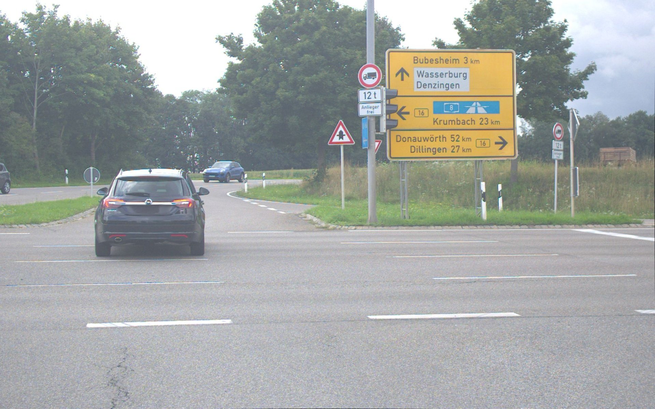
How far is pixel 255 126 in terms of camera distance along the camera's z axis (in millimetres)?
60784

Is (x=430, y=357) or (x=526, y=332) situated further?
(x=526, y=332)

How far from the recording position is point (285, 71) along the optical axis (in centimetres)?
5830

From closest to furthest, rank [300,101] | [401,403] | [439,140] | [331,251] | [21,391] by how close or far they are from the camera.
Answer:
[401,403] < [21,391] < [331,251] < [439,140] < [300,101]

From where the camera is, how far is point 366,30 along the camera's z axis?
59692 millimetres

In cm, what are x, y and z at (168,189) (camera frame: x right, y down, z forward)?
(-249, -17, 1849)

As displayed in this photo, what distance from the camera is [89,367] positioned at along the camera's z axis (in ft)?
30.1

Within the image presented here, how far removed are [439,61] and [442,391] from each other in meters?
22.1

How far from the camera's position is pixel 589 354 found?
1006 centimetres

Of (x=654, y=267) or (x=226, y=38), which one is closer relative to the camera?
(x=654, y=267)

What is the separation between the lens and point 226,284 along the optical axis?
15079 mm

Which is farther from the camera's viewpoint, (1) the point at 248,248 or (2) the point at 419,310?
(1) the point at 248,248

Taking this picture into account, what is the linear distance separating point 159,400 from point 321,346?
8.38 ft

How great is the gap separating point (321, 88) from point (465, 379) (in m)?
49.7

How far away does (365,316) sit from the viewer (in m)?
12.1

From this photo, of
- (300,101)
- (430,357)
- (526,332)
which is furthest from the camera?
(300,101)

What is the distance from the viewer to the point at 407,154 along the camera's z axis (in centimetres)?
2969

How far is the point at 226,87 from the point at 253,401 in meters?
53.2

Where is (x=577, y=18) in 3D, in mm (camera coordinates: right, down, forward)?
(10126, -7250, 47013)

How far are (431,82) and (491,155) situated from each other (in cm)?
242

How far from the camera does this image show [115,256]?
62.2 feet

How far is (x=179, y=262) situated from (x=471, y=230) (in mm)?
10147

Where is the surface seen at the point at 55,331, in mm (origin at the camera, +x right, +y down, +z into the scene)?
(-2557, 1233, 11085)
